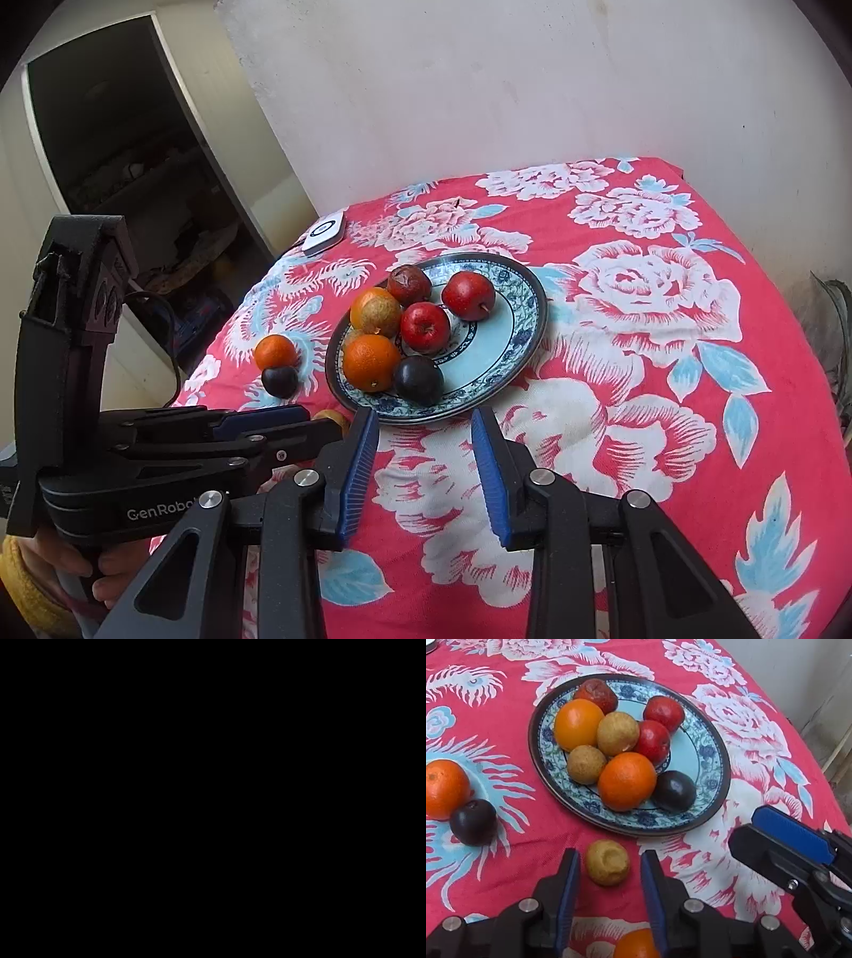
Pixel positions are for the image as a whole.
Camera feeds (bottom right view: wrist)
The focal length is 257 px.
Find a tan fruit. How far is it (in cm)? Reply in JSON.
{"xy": [607, 862], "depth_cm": 12.3}
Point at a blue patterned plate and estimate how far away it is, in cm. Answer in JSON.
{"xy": [702, 756], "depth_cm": 19.3}
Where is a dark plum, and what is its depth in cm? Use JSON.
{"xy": [473, 821], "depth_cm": 11.7}
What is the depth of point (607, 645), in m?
0.27
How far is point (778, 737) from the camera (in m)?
0.25
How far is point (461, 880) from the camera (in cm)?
11.8
